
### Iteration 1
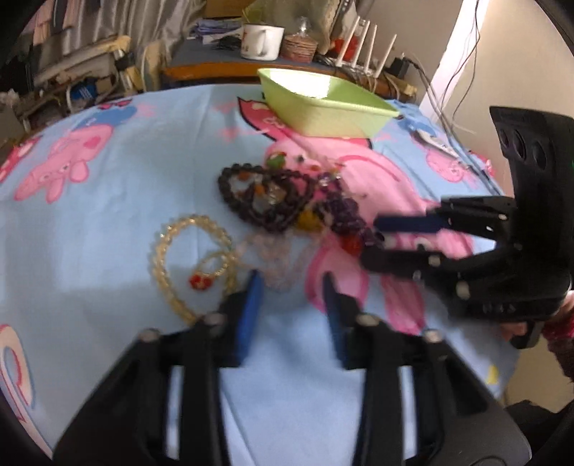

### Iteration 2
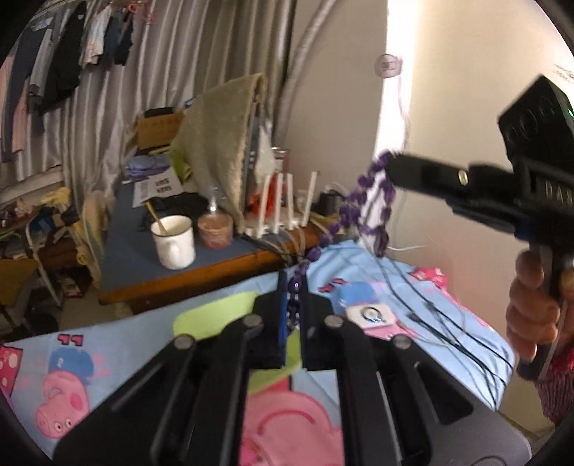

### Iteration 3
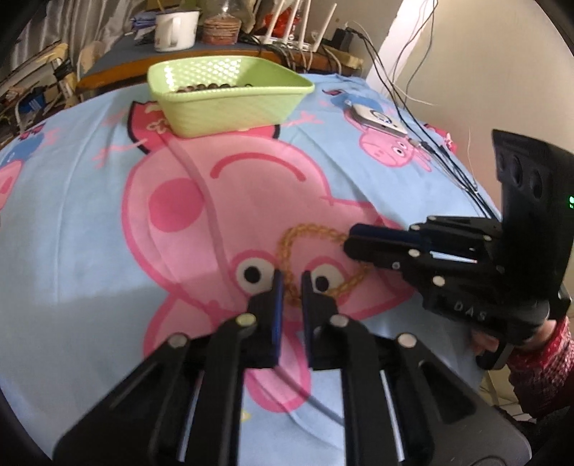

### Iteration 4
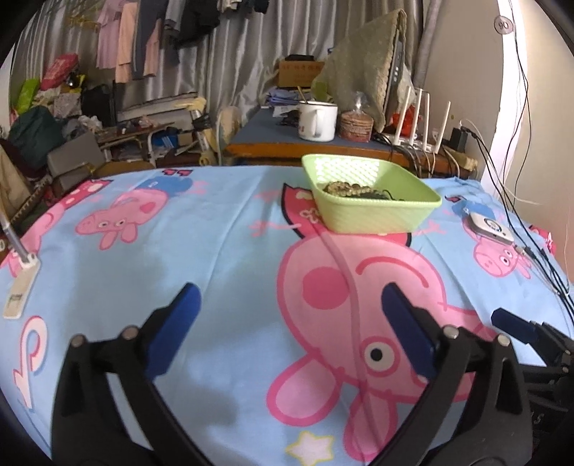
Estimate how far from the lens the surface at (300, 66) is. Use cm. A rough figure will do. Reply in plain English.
About 122 centimetres.

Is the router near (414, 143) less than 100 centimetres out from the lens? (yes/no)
Yes

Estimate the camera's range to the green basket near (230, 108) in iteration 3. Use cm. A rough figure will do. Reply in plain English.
The depth is 17 centimetres.

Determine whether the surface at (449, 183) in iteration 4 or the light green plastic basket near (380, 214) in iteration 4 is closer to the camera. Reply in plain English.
The light green plastic basket near (380, 214) in iteration 4 is nearer.

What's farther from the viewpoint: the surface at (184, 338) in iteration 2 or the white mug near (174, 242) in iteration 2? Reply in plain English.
The white mug near (174, 242) in iteration 2 is further away.

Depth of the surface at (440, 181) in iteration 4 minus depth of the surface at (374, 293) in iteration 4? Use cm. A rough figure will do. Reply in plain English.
25 centimetres behind.

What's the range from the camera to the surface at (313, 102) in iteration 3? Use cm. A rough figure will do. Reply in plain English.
Maybe 31 centimetres.

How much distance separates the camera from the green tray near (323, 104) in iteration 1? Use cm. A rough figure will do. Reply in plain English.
I'd say 20 centimetres.

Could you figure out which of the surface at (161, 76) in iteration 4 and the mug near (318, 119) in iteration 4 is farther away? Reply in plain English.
The surface at (161, 76) in iteration 4 is further.

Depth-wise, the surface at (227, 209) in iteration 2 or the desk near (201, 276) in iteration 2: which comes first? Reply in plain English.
The desk near (201, 276) in iteration 2, I think.

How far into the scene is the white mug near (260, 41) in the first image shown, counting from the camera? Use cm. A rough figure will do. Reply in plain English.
The depth is 33 centimetres.

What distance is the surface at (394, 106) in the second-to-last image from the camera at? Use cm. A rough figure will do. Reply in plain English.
Somewhere near 44 centimetres.

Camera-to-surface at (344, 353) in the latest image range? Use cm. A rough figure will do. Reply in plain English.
14 centimetres from the camera.

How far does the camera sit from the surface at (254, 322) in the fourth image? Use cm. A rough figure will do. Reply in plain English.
16 centimetres or so.

